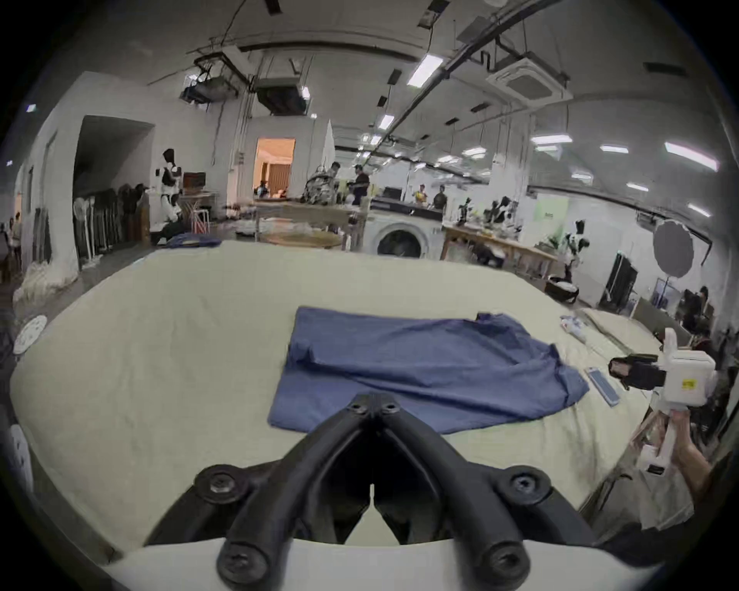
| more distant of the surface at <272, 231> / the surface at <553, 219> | The surface at <553, 219> |
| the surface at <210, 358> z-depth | 0.30 meters |
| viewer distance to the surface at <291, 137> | 4.82 meters |
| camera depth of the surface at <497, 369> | 0.40 meters |
